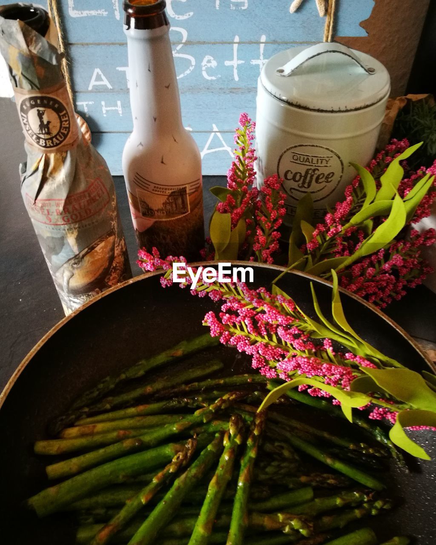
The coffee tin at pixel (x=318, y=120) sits 51.5 centimetres from the camera.
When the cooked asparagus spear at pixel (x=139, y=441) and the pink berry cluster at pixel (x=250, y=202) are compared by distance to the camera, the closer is the cooked asparagus spear.
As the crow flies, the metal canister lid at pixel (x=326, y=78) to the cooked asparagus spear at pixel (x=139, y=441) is 31.0 centimetres.
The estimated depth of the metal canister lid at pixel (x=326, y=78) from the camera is 52.6 centimetres.
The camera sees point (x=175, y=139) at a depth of 49.2 centimetres.
